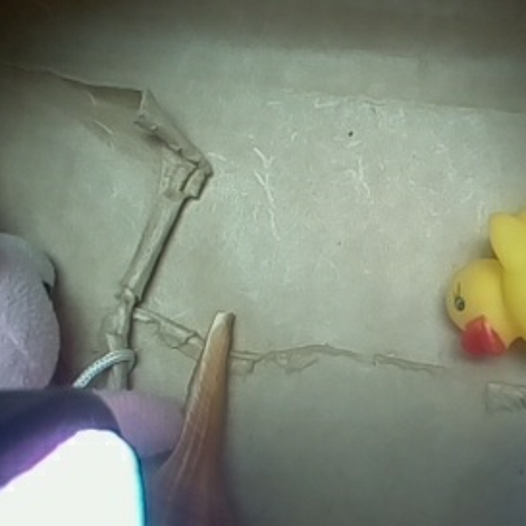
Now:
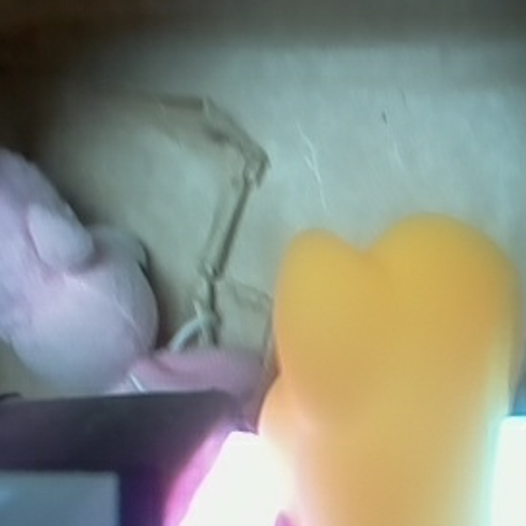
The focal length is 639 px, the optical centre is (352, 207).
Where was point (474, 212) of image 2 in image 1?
[447, 249]
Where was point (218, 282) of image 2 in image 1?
[139, 312]
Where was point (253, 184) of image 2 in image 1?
[192, 197]
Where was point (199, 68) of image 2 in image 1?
[141, 60]
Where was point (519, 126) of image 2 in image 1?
[502, 154]
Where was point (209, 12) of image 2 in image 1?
out of view
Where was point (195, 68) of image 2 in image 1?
[137, 60]
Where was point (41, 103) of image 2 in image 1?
out of view
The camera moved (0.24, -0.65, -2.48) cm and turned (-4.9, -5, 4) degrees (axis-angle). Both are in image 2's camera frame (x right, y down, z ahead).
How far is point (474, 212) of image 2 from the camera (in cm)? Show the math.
Match in image 1: (447, 249)
Lens distortion: small
Corrected for the turn = (447, 249) rotated by (4.9, 5, -4) degrees = (506, 186)
Shift in x = 506 - 474 = 32 px
Pixels from centre = 506 - 352 = 154 px
Depth = (focal length * move right - pixels from centre * move ahead) / shift = (639 * 0.24 - 154 * (-2.48)) / 32 = (153.36 - (-381.92)) / 32 = 535.28 / 32 = 16.7 cm
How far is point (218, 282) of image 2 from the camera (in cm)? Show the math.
Match in image 1: (139, 312)
Lens distortion: small
Corrected for the turn = (139, 312) rotated by (4.9, 5, -4) degrees = (207, 267)
Shift in y = 267 - 282 = -15 px
Pixels from centre = 267 - 207 = 60 px
Depth = (focal length * move down - pixels from centre * move ahead) / shift = (639 * (-0.65) - 60 * (-2.48)) / (-15) = (-415.35 - (-148.8)) / (-15) = -266.55 / (-15) = 17.8 cm
